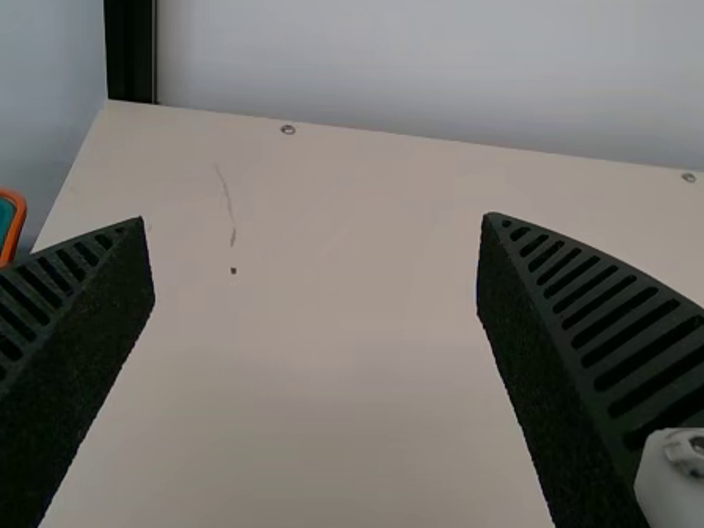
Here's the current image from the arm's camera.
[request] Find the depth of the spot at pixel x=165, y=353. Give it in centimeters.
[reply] 34.8 cm
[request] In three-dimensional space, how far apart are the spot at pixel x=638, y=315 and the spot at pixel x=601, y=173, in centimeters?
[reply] 57.1 cm
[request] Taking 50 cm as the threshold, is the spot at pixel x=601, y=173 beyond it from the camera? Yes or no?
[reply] Yes
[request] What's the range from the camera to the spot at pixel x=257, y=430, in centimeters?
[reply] 32.3 cm
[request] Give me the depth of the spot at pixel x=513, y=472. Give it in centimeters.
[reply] 33.2 cm
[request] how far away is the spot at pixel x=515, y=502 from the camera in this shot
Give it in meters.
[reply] 0.319 m
